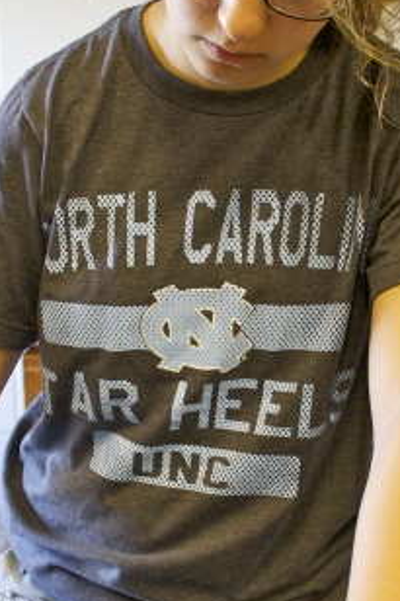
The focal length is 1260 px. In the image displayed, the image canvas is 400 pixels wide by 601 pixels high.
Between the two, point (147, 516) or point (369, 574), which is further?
point (147, 516)

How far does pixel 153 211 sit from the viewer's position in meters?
1.26

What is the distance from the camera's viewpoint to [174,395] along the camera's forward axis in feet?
4.16

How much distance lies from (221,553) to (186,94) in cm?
46

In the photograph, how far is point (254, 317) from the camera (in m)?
1.26

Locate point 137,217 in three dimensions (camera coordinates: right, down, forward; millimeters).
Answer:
(-62, -82, 1262)

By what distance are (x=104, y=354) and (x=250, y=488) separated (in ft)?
0.67

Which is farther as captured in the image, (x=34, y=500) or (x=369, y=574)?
(x=34, y=500)

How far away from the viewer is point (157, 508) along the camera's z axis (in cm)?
130

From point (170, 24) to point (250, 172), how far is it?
165mm

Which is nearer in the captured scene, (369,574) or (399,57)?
(369,574)

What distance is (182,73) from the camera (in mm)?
1265

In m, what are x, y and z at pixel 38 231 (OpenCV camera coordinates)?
(-0.16, -0.07, 1.28)

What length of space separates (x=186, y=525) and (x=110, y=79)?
1.51 feet

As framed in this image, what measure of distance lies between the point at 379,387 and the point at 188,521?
25cm

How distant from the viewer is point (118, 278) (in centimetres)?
126

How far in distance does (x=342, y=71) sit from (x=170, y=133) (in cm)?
19

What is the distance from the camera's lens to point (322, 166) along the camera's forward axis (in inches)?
49.7

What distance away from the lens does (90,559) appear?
1.32 metres

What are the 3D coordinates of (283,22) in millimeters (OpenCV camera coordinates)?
(73, -240, 1104)

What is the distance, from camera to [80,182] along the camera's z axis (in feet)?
4.15
